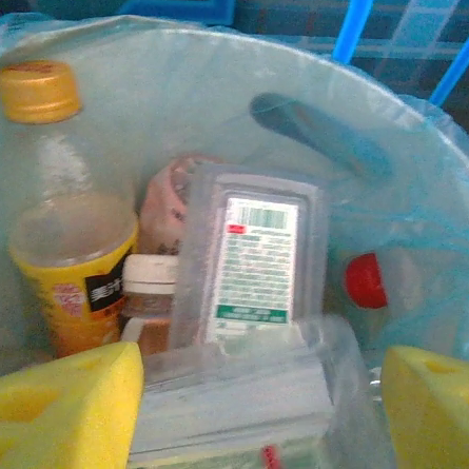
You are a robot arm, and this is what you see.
For the plastic bottle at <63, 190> to get to the red cap at <364, 287>, it must be dragged across the image to the right.
In image terms, the vertical direction the plastic bottle must move to reach the red cap at <364, 287> is down.
